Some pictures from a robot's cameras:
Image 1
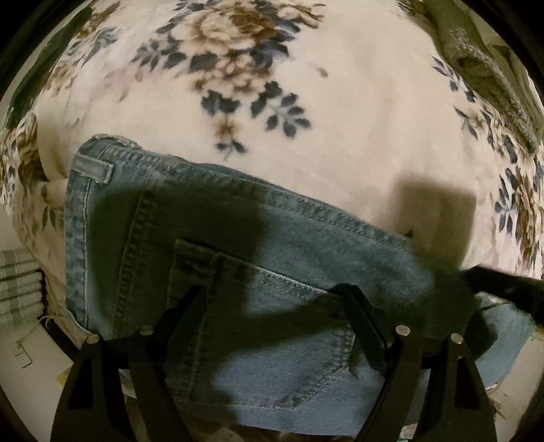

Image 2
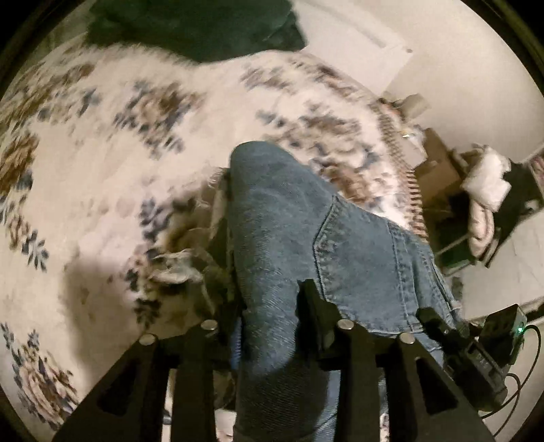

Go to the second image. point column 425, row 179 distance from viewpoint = 49.0 inches
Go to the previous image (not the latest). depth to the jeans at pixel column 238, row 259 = 4.5 inches
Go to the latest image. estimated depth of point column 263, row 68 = 20.4 inches
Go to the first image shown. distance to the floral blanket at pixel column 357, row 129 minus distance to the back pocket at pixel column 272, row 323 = 0.9 inches
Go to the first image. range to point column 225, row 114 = 5.3 inches
